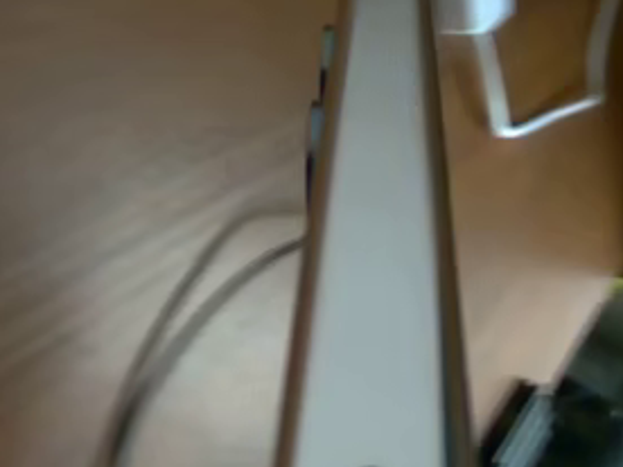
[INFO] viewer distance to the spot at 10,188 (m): 0.262
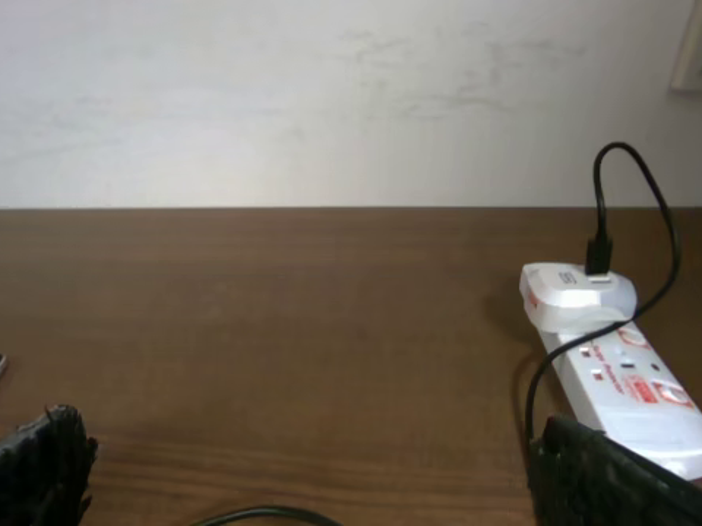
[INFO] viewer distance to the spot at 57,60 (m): 0.546
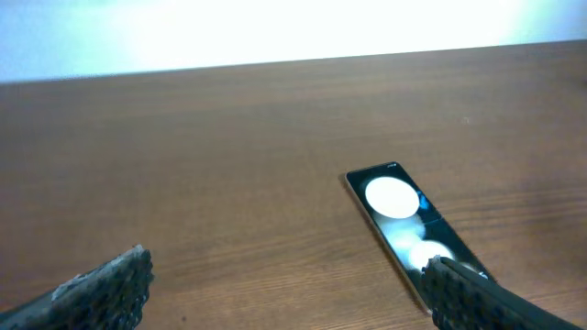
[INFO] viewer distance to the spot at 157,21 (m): 0.492
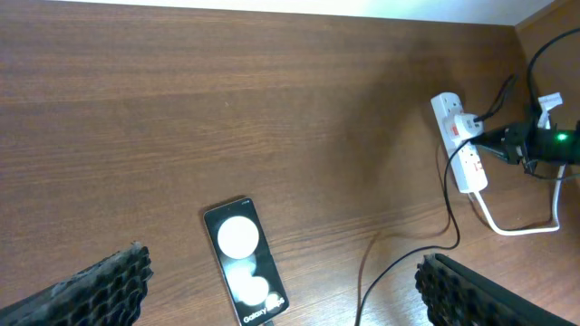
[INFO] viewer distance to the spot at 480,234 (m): 0.580
